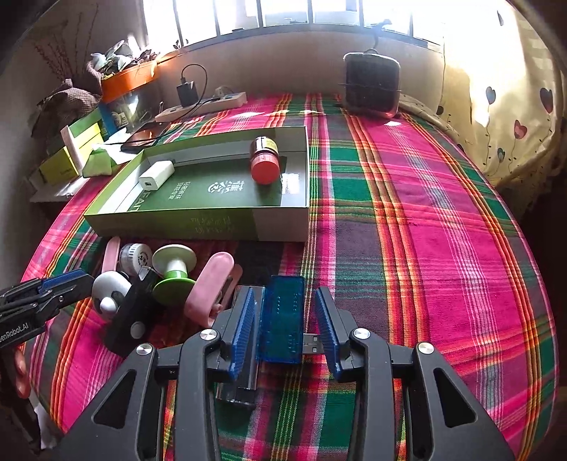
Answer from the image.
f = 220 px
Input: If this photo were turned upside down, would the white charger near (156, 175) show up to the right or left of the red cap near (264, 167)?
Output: right
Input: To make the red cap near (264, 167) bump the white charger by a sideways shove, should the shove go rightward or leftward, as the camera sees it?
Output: leftward
